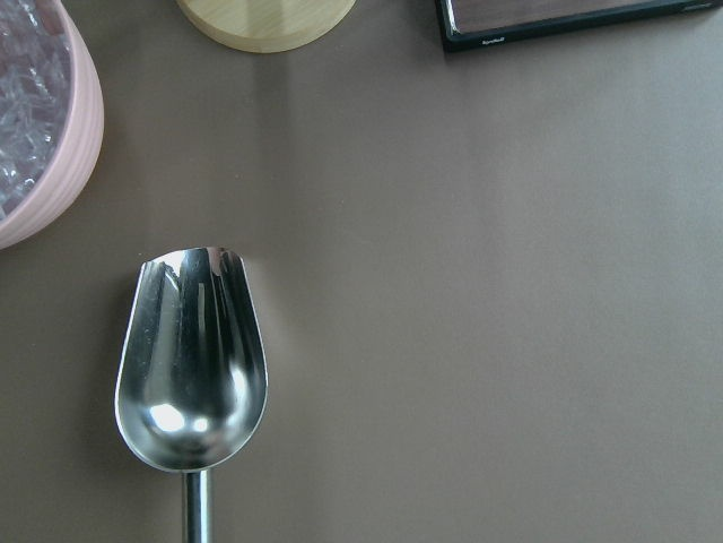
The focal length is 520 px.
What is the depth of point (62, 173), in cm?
29.8
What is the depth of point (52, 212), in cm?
31.7
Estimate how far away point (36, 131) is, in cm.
33.1
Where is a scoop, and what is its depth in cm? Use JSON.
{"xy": [193, 375], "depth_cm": 34.2}
